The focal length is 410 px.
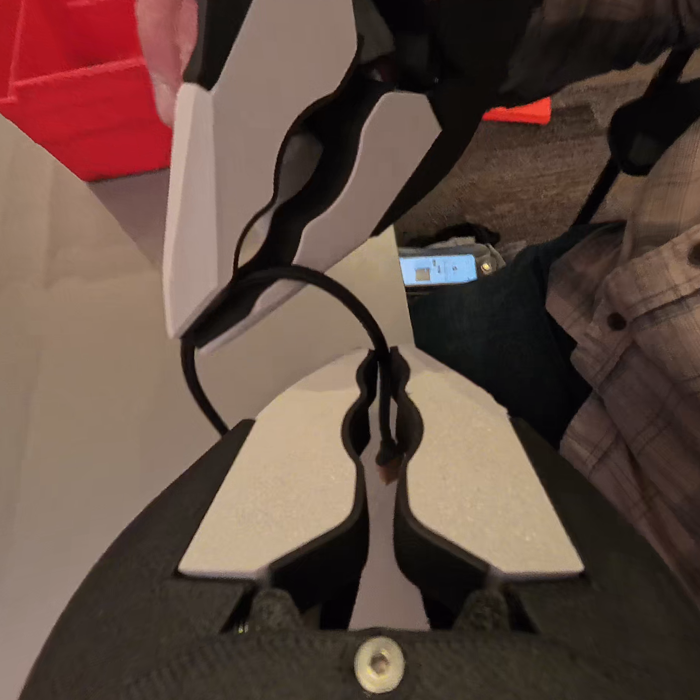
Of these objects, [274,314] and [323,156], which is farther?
[274,314]

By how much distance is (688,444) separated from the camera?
0.212m

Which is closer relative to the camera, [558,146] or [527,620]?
[527,620]

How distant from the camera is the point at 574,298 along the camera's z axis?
33.4 cm

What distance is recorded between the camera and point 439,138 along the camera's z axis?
5.29 inches

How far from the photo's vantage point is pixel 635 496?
253mm

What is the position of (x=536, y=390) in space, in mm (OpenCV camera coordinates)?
(168, 37, 346)

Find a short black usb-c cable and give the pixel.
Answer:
(354, 302)

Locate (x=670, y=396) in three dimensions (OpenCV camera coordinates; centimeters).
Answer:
(18.8, 2.7, 22.0)

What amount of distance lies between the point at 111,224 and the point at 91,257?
0.131ft

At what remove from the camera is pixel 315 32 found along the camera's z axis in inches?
3.97

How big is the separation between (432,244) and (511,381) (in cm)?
54.2

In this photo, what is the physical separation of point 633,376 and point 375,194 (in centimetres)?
21.7

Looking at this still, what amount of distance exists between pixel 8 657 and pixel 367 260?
1.309 ft

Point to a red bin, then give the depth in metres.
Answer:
[72, 73], 0.356 metres

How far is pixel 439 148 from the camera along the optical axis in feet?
0.446

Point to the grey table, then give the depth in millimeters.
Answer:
(4,423), 360 millimeters

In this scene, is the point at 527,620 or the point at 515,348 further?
the point at 515,348

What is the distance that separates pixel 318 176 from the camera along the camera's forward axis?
0.131 meters

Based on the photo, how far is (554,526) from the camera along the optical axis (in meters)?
0.065
